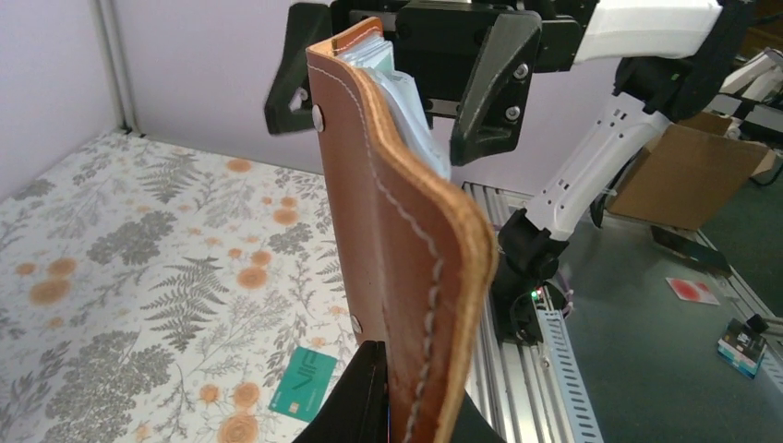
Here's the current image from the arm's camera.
Input: In 3D, how far are the fingertips from the thin card at 297,397?
Output: approximately 41.3 centimetres
